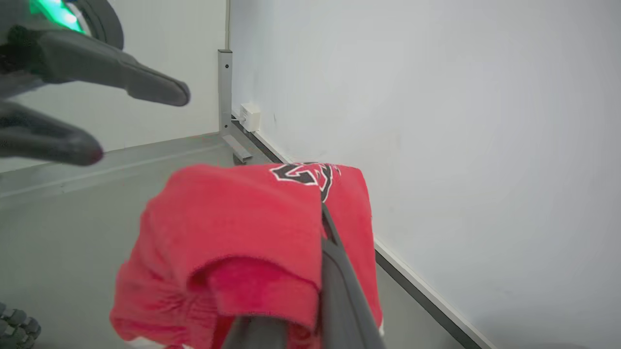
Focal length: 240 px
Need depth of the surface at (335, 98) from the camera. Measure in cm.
65.4 centimeters.
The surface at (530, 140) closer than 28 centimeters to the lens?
No.
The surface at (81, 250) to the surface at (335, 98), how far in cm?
76.4 centimeters.
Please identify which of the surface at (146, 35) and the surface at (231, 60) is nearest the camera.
The surface at (146, 35).
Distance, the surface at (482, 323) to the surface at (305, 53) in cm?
84.0 centimeters.
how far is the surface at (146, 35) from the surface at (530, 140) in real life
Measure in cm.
90.0 centimeters.
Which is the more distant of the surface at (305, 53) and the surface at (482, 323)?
The surface at (305, 53).
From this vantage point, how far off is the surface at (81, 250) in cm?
56.3 centimeters.
